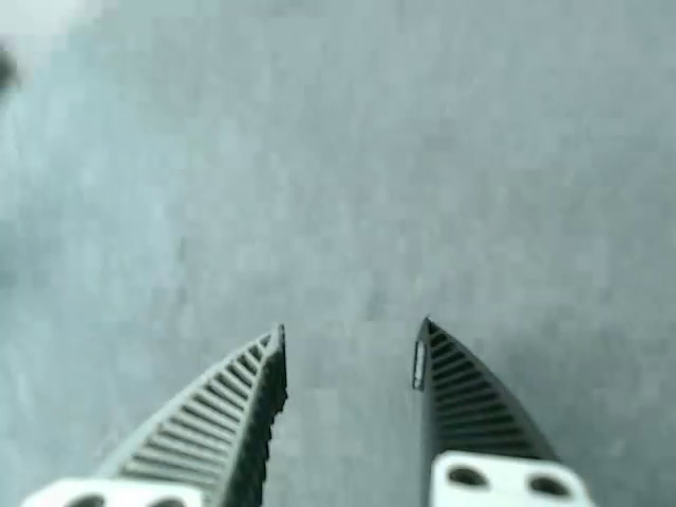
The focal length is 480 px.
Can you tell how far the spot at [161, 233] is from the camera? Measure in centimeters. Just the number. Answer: 23.6
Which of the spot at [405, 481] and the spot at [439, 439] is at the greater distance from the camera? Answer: spot at [405, 481]
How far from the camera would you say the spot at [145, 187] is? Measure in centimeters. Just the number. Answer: 24.8
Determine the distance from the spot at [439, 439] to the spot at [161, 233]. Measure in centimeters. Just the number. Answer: 18.5
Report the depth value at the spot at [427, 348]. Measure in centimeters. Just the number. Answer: 11.5
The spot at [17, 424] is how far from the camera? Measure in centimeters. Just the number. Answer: 20.5
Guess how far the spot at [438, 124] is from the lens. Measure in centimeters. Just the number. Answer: 25.8
